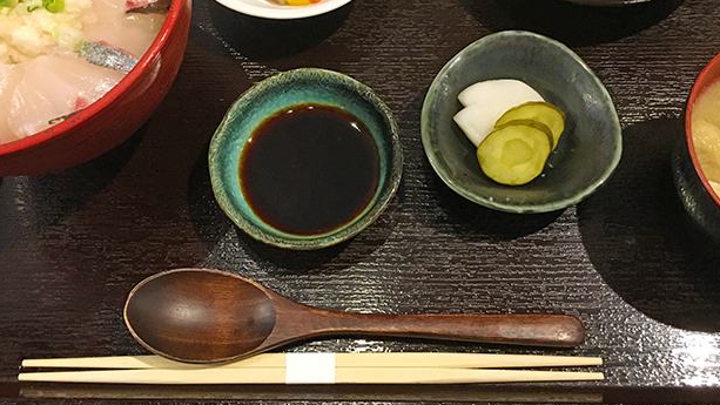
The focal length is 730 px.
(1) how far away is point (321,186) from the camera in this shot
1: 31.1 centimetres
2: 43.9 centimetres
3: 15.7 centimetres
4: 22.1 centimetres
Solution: 1
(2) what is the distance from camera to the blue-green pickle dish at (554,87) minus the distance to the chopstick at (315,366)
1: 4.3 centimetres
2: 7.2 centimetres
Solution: 1
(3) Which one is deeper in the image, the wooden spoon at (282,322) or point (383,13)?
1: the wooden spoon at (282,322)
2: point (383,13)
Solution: 2
